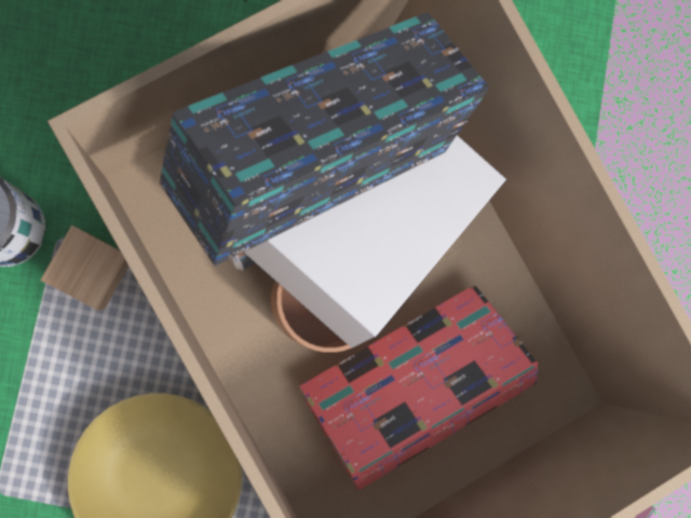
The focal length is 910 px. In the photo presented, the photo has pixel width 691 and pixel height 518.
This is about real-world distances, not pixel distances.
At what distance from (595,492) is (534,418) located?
17.2cm

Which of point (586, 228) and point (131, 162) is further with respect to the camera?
point (131, 162)

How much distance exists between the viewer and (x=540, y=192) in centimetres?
70.4

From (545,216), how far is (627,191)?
2.717 feet

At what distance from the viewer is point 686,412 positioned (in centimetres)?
67.0

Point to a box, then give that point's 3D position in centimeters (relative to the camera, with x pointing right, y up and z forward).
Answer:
(419, 385), at (6.0, -10.2, 73.8)

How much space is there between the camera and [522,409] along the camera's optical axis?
0.81 m

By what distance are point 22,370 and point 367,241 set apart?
1.071 ft

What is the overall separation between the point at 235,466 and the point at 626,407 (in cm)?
33.0

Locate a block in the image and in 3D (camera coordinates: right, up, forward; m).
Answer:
(86, 269), at (-0.205, -0.008, 0.719)

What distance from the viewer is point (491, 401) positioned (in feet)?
2.44

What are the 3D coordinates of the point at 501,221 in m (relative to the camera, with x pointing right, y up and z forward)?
(0.139, 0.033, 0.818)

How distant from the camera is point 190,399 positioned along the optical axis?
30.44 inches

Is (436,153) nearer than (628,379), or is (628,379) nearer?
(436,153)

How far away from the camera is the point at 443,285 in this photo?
808 mm

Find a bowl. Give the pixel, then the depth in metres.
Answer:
(154, 463), 0.762 metres

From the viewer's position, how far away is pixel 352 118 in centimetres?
54.5

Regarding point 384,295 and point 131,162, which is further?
point 131,162

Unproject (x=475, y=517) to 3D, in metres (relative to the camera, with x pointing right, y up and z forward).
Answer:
(0.102, -0.202, 0.716)

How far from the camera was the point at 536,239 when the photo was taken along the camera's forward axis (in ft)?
2.50
